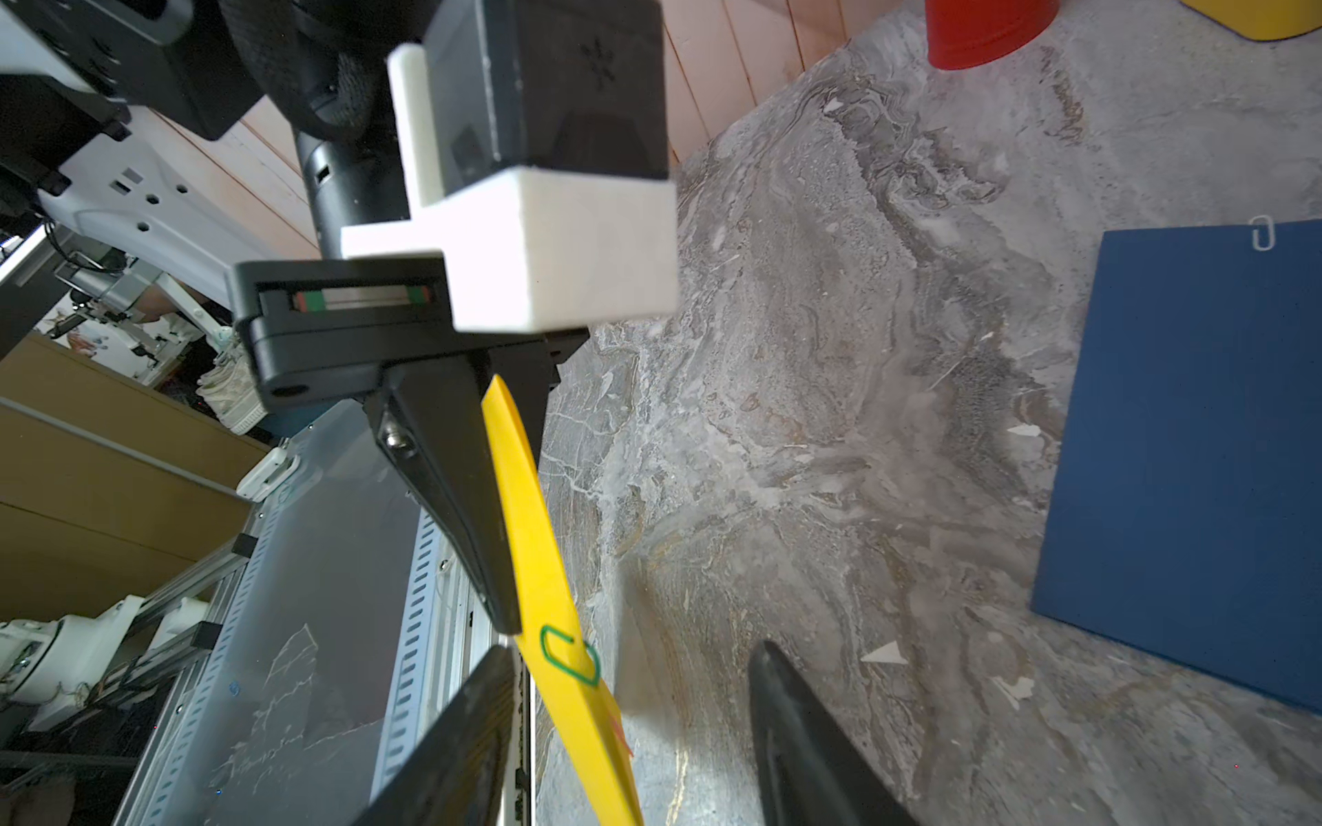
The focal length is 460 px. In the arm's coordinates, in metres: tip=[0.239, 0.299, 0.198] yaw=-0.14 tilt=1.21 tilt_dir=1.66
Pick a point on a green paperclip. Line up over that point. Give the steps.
Green paperclip: pixel (570, 654)
Spot straight below the gripper: (837, 752)
Error right in the picture ≈ -0.023 m
Error up in the picture ≈ 0.007 m
Picture right, in the arm's axes = (cos(yaw), sin(yaw)) = (cos(-0.14), sin(-0.14)) = (0.990, -0.140)
Picture up, in the arm's axes = (-sin(yaw), cos(yaw)) = (0.140, 0.990)
Move = error right * picture right + error up * picture up = -0.023 * (0.990, -0.140) + 0.007 * (0.140, 0.990) = (-0.022, 0.010) m
New position = tip + move = (0.239, 0.299) + (-0.022, 0.010) = (0.217, 0.309) m
Distance to move = sqrt((-0.022)^2 + 0.010^2) = 0.024 m
Lined up before moving (within 0.02 m)? 0.024 >= 0.02, so no
